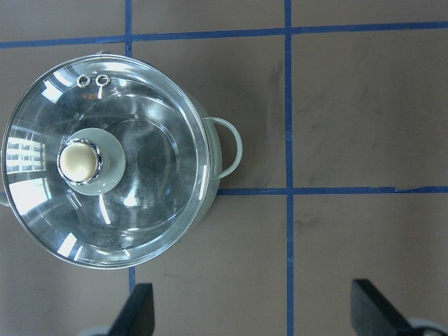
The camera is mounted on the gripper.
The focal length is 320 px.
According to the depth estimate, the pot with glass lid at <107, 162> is 12.4 in from the camera.
